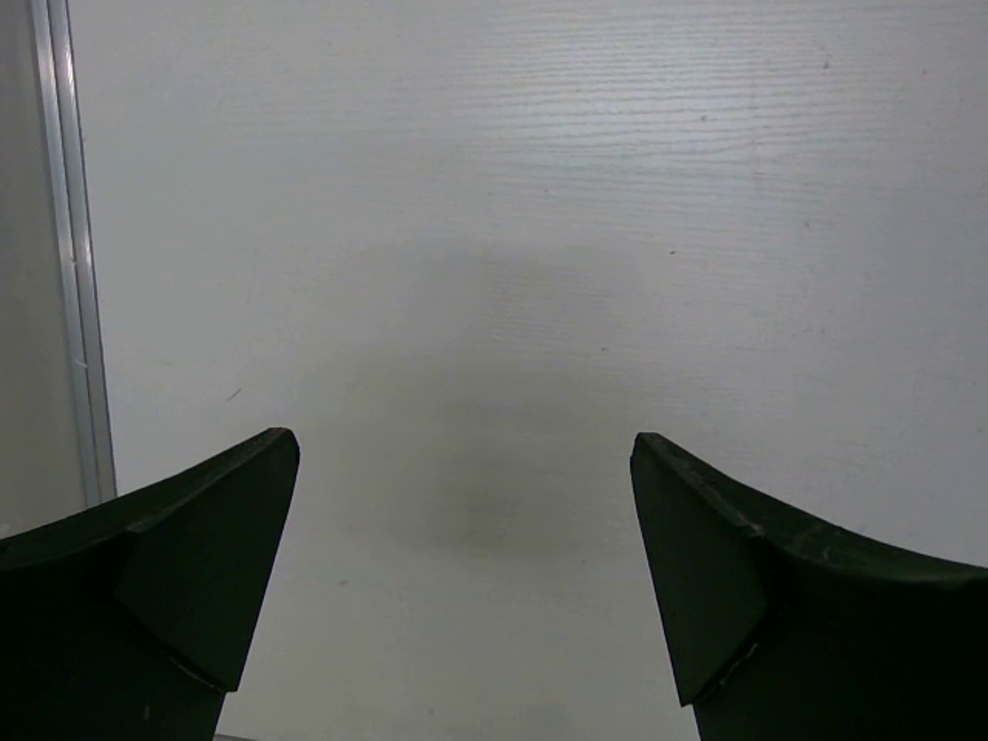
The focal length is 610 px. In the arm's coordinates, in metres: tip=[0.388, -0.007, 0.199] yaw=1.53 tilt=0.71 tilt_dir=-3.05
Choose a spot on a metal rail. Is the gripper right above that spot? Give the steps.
Metal rail: at (70, 247)
Spot straight below the gripper: (513, 345)
Gap right in the picture ≈ -0.272 m
Gap up in the picture ≈ 0.055 m
Picture right, in the arm's axes = (cos(yaw), sin(yaw)) = (cos(1.53), sin(1.53)) = (0.041, 0.999)
Picture up, in the arm's axes = (-sin(yaw), cos(yaw)) = (-0.999, 0.041)
Move = gap right × picture right + gap up × picture up = -0.272 × (0.041, 0.999) + 0.055 × (-0.999, 0.041) = (-0.066, -0.269) m
Goal = tip + move = (0.388, -0.007) + (-0.066, -0.269) = (0.322, -0.276) m
Distance to move = √((-0.066)² + (-0.269)²) = 0.277 m
Lined up (within 0.02 m)? 0.277 ≥ 0.02, so no
